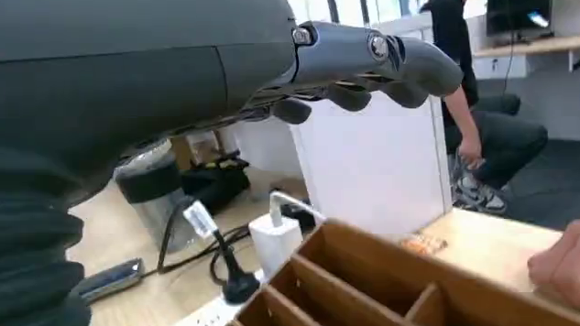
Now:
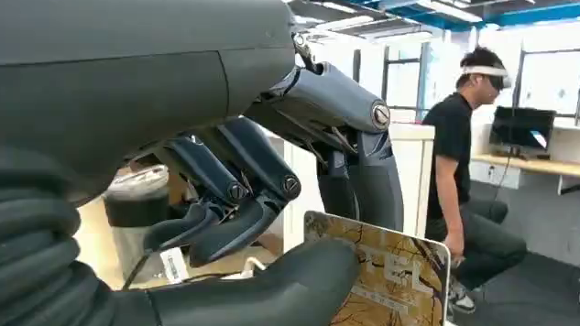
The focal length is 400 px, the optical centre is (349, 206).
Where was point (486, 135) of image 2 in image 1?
[483, 28]
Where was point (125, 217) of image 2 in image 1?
[141, 191]
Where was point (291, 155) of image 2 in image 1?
hidden
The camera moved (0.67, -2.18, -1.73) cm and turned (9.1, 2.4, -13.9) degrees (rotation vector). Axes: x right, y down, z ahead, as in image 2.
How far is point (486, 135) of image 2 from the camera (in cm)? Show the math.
Same point in image 1: (483, 28)
Lens distortion: small
Corrected for the turn = (483, 28) rotated by (-9.1, -2.4, 13.9) degrees = (488, 133)
Parallax in x = 488 - 486 = 2 px, too small to triangulate
Estimated depth: about 292.0 cm
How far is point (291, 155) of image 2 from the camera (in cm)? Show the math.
Same point in image 1: hidden, so can't triangulate
Estimated depth: about 38.7 cm
